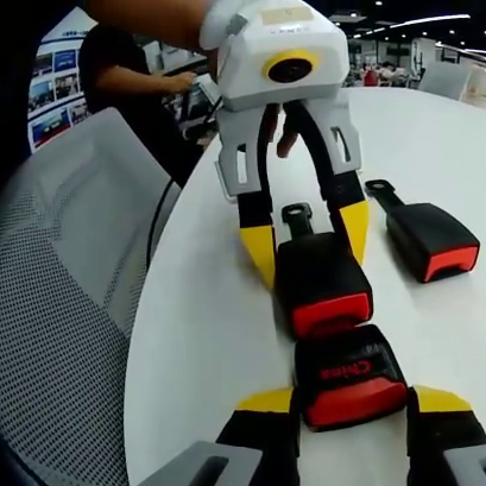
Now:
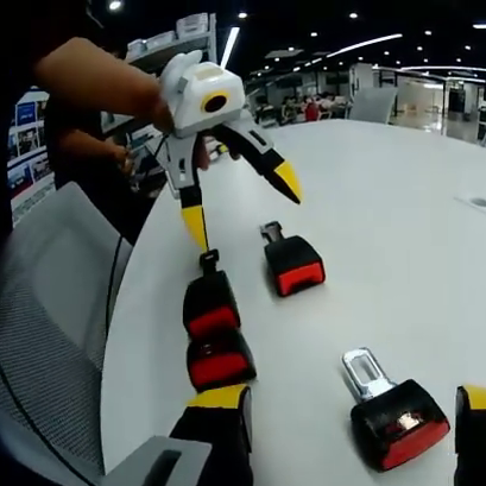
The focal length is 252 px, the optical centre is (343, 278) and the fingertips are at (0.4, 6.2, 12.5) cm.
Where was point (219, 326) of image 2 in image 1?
[348, 317]
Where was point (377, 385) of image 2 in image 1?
out of view
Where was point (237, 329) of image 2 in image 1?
[372, 325]
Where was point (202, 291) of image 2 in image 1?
[303, 262]
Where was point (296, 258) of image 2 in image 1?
[450, 237]
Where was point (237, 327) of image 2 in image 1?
[368, 320]
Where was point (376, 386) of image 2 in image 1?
out of view
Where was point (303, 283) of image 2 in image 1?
[449, 269]
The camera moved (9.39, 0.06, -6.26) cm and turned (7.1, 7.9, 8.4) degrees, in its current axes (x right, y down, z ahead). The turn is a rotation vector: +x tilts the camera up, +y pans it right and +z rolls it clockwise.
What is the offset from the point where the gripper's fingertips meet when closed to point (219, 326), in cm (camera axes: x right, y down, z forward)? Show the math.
Same point in image 1: (348, 317)
Lens distortion: too large to triangulate
Depth ~ 19.5 cm
Right of the camera ~ -10.6 cm
Down from the camera ~ 4.1 cm
From the fingertips = (right, down, depth) - fingertips = (-10.6, 4.1, 19.5) - (0.4, 6.2, 12.5) = (-11.0, -2.1, 7.0) cm
Is that point where the fingertips would close? no
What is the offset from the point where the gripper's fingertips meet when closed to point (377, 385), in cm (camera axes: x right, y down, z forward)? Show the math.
Same point in image 1: out of view, so can't triangulate
Depth ~ 16.4 cm
Right of the camera ~ 2.4 cm
Down from the camera ~ 7.5 cm
From the fingertips = (right, down, depth) - fingertips = (2.4, 7.5, 16.4) - (0.4, 6.2, 12.5) = (2.0, 1.3, 3.9) cm
Is that point where the fingertips would close? no
